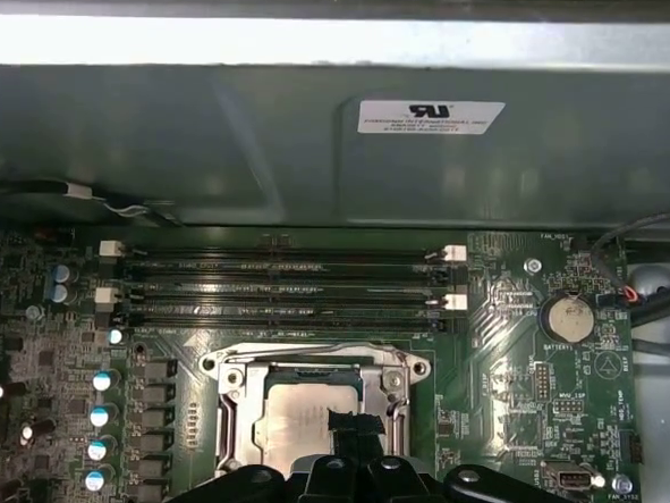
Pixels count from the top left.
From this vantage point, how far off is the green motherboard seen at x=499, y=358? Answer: About 20 centimeters.
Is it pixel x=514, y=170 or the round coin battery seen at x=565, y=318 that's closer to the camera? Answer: Pixel x=514, y=170.
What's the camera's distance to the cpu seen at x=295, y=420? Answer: About 19 centimeters.
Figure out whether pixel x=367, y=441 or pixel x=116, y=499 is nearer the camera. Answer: Pixel x=367, y=441.
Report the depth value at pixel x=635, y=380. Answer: About 21 centimeters.
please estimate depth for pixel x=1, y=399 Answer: About 19 centimeters.
